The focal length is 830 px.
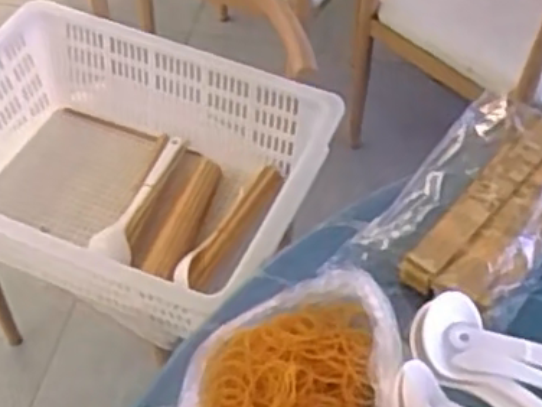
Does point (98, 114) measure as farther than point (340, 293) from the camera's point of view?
Yes

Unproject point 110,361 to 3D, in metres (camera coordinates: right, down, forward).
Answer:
(-0.303, 0.297, 1.597)

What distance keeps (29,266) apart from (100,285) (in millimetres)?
122

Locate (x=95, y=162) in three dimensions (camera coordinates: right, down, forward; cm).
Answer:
(-28.3, -6.7, 135.6)

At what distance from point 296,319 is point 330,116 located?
43.6 centimetres

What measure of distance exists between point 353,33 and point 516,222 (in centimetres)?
88.8

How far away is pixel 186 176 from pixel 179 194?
0.036 m

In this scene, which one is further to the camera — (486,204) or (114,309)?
(114,309)

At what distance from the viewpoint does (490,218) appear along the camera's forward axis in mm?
885

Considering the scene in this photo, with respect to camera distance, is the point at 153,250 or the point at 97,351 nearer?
the point at 153,250

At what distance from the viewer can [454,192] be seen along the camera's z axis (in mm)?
920

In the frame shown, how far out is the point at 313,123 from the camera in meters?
1.210

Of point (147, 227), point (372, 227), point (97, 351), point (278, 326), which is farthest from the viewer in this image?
point (97, 351)

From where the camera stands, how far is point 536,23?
1.406 meters

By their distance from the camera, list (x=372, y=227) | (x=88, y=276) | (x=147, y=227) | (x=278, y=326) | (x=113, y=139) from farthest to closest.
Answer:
(x=113, y=139), (x=147, y=227), (x=88, y=276), (x=372, y=227), (x=278, y=326)

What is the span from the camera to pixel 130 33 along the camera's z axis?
1.299m

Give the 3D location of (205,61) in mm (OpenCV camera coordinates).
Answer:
(-99, -216, 1260)

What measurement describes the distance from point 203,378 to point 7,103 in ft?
2.367

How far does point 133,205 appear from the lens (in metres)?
1.252

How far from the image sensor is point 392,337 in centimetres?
74.6

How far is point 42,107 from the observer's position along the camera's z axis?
1.394 m

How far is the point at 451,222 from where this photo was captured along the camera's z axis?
88.7 cm

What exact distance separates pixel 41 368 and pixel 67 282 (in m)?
0.509
